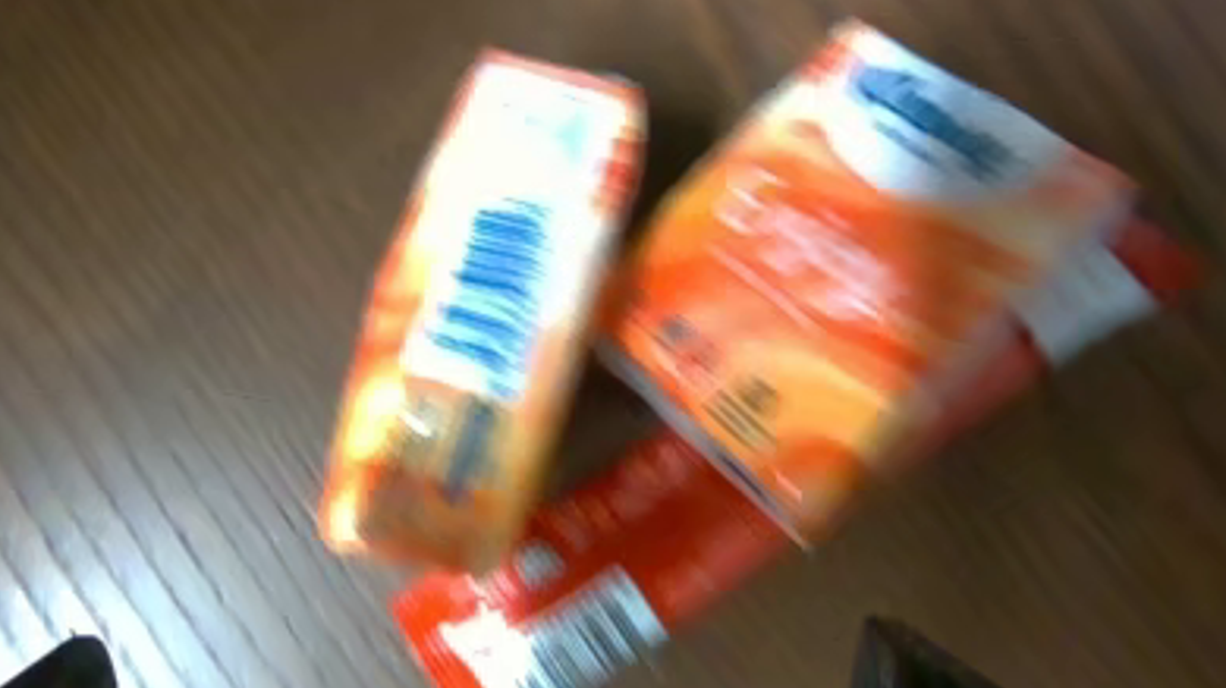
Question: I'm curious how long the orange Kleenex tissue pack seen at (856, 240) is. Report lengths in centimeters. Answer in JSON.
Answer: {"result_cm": 7.4}

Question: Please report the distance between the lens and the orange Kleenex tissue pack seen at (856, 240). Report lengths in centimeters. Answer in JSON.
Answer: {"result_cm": 16.0}

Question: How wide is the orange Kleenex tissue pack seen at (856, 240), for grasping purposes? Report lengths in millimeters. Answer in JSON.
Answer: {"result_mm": 53}

